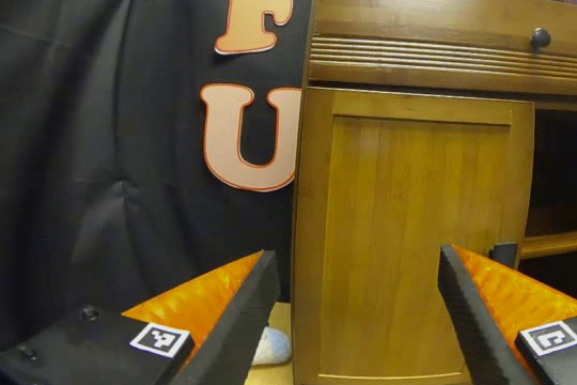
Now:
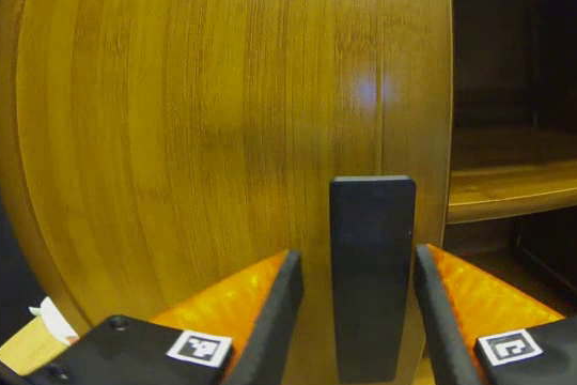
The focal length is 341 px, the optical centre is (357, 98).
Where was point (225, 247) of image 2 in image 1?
[433, 275]
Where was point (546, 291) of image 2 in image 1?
hidden
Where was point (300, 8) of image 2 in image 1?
[478, 185]
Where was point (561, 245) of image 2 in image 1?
[571, 284]
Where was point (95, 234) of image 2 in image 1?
[363, 277]
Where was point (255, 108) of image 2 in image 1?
[458, 221]
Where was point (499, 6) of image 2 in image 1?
[541, 127]
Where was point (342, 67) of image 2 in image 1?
[490, 206]
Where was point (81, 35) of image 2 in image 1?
[378, 190]
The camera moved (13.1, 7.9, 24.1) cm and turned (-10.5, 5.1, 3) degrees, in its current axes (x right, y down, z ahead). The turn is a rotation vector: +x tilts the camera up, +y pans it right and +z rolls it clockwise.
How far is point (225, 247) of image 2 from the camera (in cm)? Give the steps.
In image 1: (433, 275)
Lens distortion: too large to triangulate
Depth ~ 14.3 cm
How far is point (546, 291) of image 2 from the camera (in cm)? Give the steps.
In image 1: hidden, so can't triangulate
Depth ~ 38.0 cm
